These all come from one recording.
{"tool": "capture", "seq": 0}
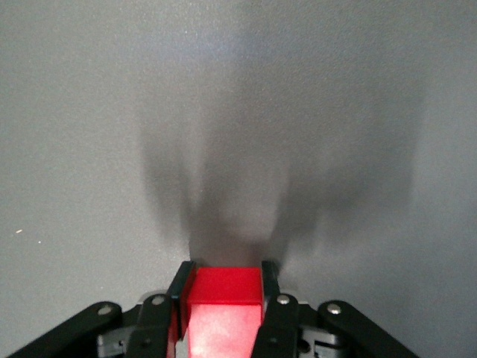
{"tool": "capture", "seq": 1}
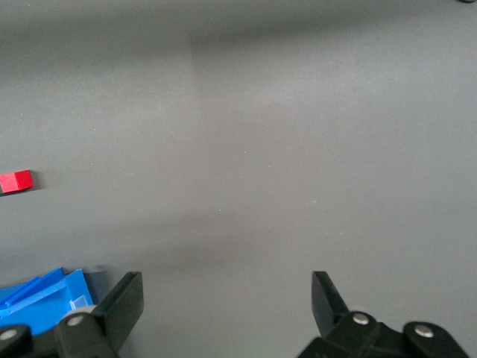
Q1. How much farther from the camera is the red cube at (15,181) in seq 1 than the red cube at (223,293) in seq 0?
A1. 0.425 m

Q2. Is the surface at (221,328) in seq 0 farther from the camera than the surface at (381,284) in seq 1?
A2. no

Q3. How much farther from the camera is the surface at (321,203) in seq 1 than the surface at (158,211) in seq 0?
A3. 0.421 m

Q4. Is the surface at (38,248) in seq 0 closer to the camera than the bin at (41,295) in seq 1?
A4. yes

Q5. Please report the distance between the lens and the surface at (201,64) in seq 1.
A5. 0.533 m

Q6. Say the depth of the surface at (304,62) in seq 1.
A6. 0.527 m

